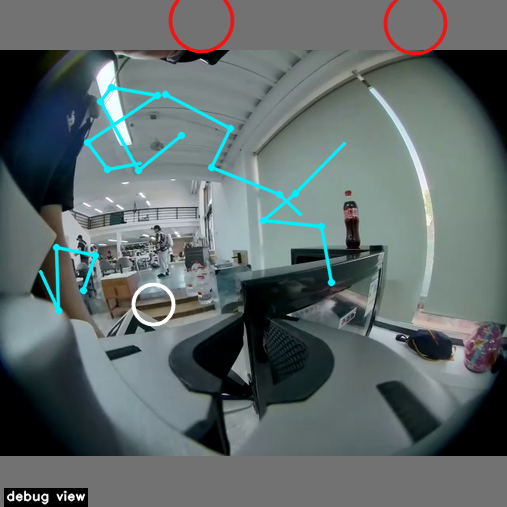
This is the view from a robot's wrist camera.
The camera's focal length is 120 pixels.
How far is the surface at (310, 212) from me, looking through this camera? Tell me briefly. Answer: About 1.02 metres.
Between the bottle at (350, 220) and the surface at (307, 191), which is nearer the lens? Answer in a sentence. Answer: Pretty sure it's the bottle at (350, 220).
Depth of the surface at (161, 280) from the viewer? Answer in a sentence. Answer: The camera is 2.90 metres from the surface at (161, 280).
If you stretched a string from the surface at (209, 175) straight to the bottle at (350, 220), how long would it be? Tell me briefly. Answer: approx 2.84 metres
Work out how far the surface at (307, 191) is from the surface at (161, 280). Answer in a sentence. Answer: It's about 3.94 metres.
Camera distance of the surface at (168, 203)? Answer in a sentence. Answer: I'd estimate 5.51 metres.
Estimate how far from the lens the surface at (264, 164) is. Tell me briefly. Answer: Maybe 1.47 metres.
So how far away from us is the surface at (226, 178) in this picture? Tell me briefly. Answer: 2.24 metres from the camera.
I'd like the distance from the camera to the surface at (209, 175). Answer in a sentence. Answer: Its depth is about 2.26 metres.
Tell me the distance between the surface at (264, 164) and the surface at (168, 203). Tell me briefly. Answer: Just about 6.53 metres.
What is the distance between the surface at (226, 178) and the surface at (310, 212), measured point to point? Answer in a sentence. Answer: They're about 2.05 metres apart.
